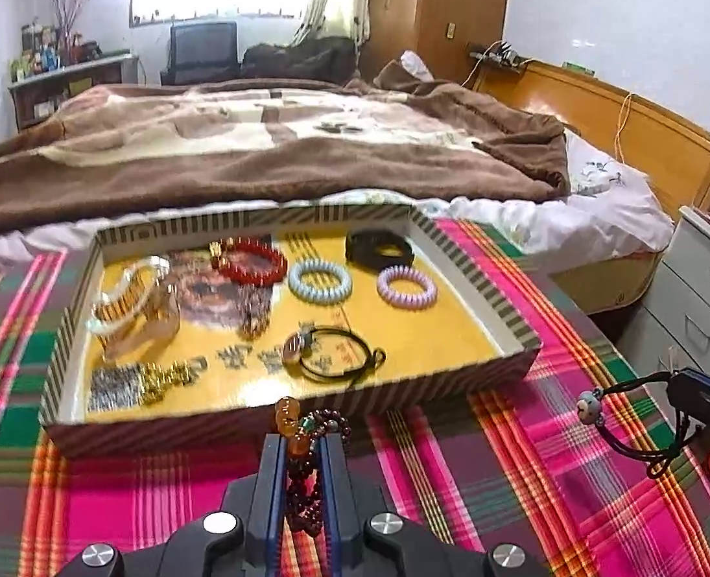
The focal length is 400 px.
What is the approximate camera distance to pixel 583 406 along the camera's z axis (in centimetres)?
20.4

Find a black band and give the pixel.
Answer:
(380, 248)

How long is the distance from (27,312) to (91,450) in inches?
7.16

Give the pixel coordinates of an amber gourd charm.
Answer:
[288,415]

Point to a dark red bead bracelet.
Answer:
(304, 491)

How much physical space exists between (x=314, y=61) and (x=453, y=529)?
243.6 centimetres

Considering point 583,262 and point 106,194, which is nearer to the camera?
point 106,194

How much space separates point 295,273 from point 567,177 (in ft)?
3.351

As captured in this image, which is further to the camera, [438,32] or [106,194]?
[438,32]

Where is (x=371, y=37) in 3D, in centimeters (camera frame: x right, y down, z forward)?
(15.6, -165.4, 225.0)

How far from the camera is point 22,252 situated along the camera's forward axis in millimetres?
406

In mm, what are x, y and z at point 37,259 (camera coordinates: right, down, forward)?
(-332, -44, 326)

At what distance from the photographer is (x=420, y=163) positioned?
2.945 ft

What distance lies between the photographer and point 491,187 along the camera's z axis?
2.696 feet

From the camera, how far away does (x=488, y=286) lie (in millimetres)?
323

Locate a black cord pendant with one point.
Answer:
(330, 352)

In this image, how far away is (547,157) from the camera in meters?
1.064

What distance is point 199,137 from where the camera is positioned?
83.4cm

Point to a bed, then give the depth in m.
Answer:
[246, 148], 0.787 m

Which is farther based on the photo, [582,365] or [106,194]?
[106,194]

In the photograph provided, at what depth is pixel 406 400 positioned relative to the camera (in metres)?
0.237

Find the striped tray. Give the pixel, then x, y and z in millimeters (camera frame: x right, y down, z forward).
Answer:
[181, 430], at (-89, 72, 183)
